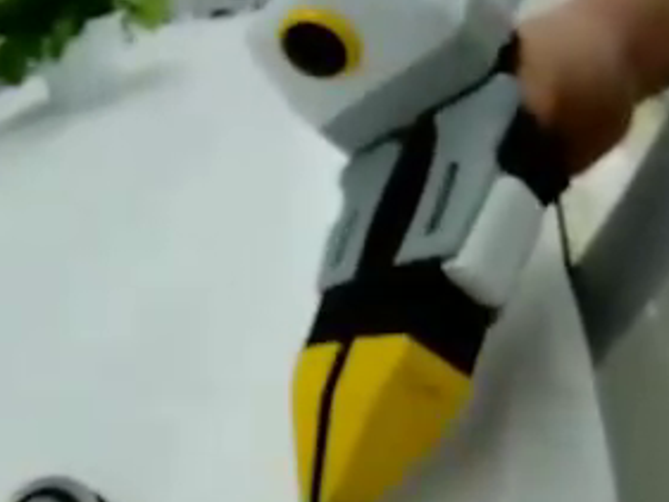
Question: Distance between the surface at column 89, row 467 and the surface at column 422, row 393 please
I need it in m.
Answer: I'd say 0.127 meters.

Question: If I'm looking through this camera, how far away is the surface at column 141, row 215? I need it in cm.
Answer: It's 32.7 centimeters away.

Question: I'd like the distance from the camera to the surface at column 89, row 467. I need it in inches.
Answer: Roughly 6.2 inches.

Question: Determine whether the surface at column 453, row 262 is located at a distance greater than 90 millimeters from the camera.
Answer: yes

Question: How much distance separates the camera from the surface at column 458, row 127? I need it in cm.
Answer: Estimated at 14.6 centimeters.

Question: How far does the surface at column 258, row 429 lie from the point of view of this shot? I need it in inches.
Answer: I'd say 6.8 inches.

